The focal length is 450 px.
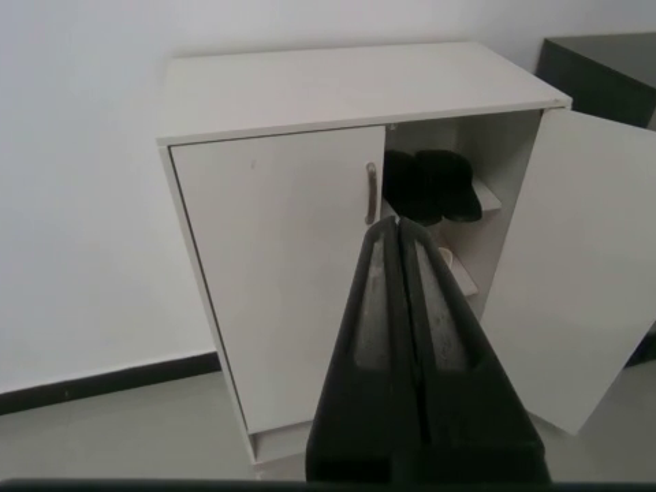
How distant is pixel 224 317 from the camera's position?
0.682m

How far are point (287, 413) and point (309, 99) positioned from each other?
0.619 meters

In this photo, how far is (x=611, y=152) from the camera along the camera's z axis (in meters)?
0.585

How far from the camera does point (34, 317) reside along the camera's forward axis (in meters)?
0.985

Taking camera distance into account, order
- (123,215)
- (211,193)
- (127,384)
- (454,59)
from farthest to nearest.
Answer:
(127,384) → (123,215) → (454,59) → (211,193)

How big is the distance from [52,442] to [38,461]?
4.3 centimetres

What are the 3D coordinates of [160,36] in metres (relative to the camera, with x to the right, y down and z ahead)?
(-0.255, -0.321, 0.711)

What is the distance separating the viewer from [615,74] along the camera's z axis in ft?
2.267

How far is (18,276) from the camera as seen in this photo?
3.004 ft

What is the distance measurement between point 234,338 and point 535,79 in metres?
0.594

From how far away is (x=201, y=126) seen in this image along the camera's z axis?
0.516 m

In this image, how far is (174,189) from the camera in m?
0.525

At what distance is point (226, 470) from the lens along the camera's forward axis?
1.022m

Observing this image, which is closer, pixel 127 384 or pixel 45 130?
pixel 45 130

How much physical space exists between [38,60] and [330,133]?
479mm

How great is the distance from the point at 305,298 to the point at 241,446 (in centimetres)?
55.8

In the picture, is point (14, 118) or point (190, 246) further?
point (14, 118)

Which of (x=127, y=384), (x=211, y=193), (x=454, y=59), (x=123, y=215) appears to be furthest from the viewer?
(x=127, y=384)

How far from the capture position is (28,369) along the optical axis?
106.7 cm

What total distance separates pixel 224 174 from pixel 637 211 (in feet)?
1.844

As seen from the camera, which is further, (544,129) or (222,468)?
(222,468)

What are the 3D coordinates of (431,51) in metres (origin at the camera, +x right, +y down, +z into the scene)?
(0.173, -0.325, 0.744)

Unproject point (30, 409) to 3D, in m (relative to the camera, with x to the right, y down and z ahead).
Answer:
(-0.714, 0.395, 1.130)
